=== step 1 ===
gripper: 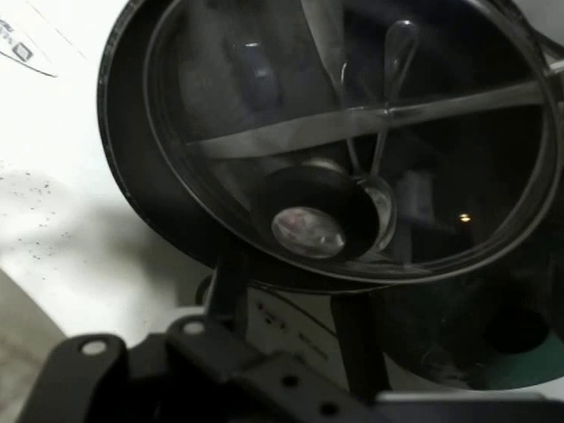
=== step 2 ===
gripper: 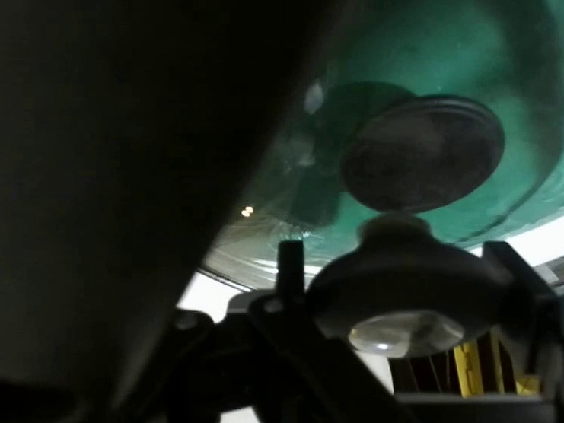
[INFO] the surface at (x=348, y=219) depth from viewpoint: 20.9 centimetres.
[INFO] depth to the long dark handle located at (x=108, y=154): 4.7 centimetres.
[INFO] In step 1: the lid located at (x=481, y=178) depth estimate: 25.0 centimetres.
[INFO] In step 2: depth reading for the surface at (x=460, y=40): 15.7 centimetres.
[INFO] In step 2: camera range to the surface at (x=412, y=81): 16.6 centimetres.
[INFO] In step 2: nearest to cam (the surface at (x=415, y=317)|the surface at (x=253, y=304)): The surface at (x=253, y=304).
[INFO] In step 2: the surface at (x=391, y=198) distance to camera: 19.5 centimetres.
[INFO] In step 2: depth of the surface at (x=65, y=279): 5.5 centimetres.
